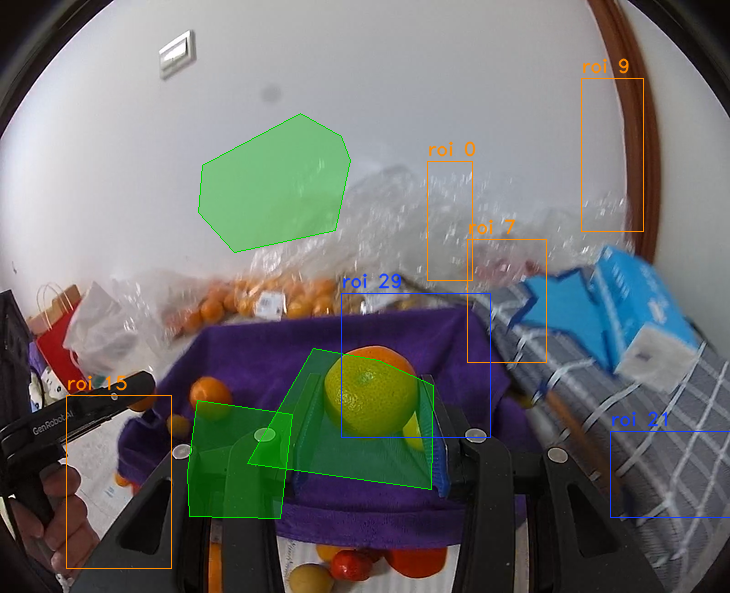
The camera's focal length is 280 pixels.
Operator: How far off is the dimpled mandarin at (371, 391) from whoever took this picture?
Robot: ~4 inches.
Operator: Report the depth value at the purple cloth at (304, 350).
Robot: ~12 inches.
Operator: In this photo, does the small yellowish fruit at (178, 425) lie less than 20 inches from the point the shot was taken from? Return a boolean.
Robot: True
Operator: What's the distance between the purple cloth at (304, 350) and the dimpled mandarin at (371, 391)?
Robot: ~8 inches.
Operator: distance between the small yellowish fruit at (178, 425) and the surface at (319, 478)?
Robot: ~6 inches.
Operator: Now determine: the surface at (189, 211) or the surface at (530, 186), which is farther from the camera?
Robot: The surface at (189, 211).
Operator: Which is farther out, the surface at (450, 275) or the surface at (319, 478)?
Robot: The surface at (450, 275).
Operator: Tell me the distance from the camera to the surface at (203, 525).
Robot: ~2 inches.
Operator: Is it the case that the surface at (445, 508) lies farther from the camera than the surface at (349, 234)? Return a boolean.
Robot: False
